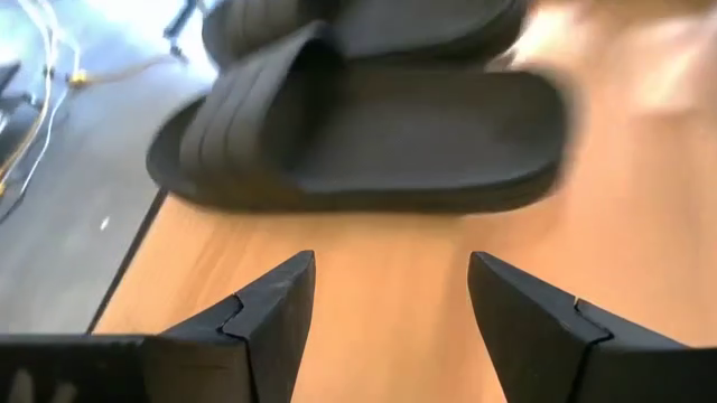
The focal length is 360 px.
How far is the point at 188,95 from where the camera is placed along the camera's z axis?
6.482 ft

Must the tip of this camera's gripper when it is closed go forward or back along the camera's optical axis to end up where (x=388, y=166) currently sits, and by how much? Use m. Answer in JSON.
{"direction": "forward", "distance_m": 0.068}

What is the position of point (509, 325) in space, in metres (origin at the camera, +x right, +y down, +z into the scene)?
(0.034, 0.027, 0.082)

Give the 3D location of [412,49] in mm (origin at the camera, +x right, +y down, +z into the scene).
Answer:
(29, -88, 204)

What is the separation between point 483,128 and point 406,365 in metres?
0.119

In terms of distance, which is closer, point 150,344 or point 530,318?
point 150,344

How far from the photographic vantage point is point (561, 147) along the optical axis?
157mm

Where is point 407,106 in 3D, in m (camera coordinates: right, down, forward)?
(0.024, -0.052, 0.191)

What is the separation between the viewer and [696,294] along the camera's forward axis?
0.808 ft

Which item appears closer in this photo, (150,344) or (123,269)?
(150,344)

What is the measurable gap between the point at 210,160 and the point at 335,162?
0.200 feet

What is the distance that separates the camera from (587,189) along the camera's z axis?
0.300 metres

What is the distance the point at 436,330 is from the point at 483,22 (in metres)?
0.166

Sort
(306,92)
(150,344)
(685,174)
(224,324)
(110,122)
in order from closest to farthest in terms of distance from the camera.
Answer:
1. (150,344)
2. (224,324)
3. (306,92)
4. (685,174)
5. (110,122)

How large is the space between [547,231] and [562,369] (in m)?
0.259

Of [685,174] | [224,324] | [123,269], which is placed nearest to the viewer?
[224,324]

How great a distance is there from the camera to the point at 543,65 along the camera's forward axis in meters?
0.369

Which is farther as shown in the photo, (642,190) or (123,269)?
(123,269)

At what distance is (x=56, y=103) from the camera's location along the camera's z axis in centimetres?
233.5

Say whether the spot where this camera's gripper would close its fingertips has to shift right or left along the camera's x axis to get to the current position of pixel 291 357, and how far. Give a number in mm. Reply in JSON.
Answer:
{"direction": "left", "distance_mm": 26}

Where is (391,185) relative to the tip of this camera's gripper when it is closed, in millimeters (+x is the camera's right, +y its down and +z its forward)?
(4, -28, 58)

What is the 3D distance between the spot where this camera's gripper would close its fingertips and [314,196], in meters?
0.079

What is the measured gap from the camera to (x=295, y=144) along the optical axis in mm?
190

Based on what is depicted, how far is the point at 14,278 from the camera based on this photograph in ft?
5.761

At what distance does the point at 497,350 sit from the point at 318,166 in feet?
0.424

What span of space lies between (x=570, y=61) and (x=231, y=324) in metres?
0.413

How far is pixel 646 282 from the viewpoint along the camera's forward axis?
258 millimetres
